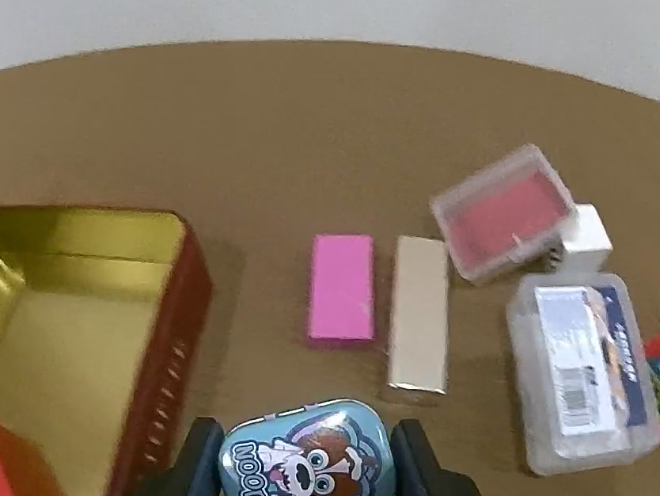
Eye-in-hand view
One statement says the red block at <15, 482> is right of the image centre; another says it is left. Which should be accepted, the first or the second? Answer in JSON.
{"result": "the second"}
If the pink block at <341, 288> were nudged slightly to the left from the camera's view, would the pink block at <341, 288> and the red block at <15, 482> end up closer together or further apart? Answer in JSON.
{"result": "closer together"}
